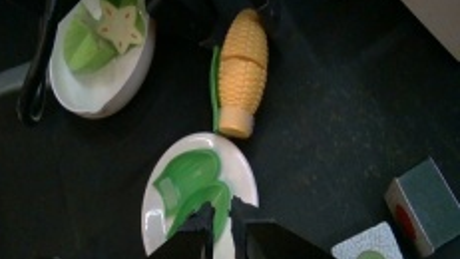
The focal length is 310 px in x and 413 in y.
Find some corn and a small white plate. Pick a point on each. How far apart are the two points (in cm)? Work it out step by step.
Corn: at (245, 54), depth ~ 22.4 cm
Small white plate: at (235, 172), depth ~ 23.3 cm
Offset across the image ~ 6.3 cm
Depth offset = 23.3 - 22.4 = 0.9 cm
Distance = sqrt(offset across the image**2 + depth offset**2) = sqrt(6.3**2 + 0.9**2) = 6.4 cm
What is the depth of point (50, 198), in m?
0.303
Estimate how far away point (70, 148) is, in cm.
30.8
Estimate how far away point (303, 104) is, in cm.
23.4
